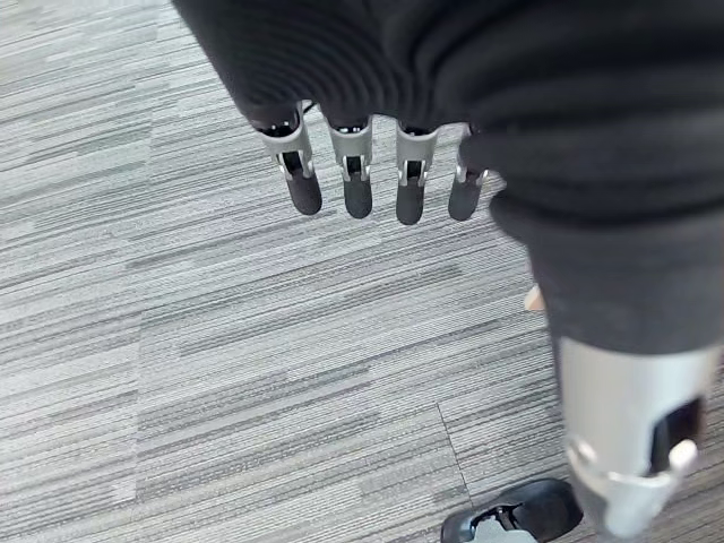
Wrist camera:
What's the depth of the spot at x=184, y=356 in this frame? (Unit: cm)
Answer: Looks like 63.7 centimeters.
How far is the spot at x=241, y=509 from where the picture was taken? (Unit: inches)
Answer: Estimated at 20.7 inches.
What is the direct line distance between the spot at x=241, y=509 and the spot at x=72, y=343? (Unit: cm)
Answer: 45.4 centimeters or so.
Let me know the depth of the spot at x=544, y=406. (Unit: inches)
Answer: That's 21.9 inches.
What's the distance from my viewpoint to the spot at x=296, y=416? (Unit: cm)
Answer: About 57.6 centimeters from the camera.
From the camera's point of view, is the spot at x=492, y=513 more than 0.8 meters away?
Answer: No
